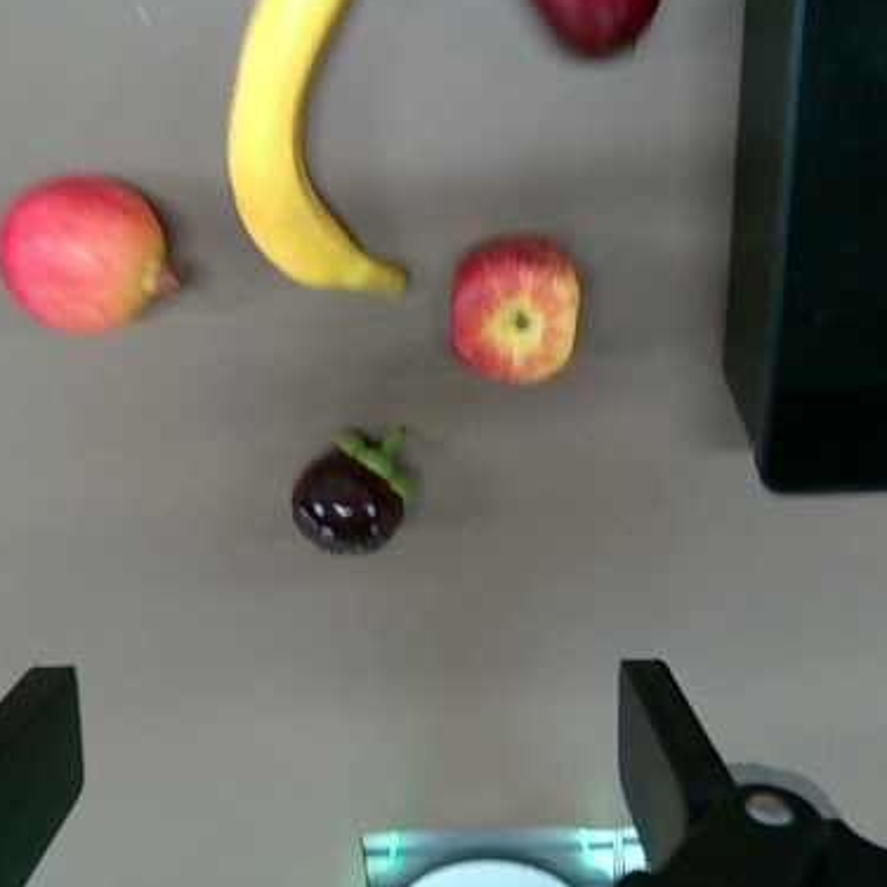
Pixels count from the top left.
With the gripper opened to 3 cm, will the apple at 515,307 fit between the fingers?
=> nope
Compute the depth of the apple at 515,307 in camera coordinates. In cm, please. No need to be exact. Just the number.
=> 42
